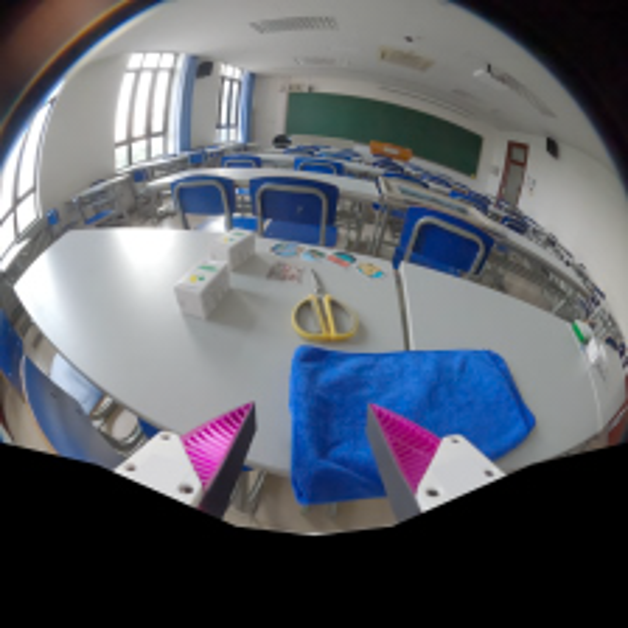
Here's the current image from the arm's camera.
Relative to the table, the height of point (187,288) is 4.3 cm.
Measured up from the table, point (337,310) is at 0.0 cm.
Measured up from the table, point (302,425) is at 2.6 cm.
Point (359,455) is 2.4 cm above the table.
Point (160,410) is 0.0 cm above the table.
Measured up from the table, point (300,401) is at 2.2 cm.
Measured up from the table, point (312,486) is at 2.6 cm.
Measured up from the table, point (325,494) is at 1.8 cm.
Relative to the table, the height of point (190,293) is 3.9 cm.
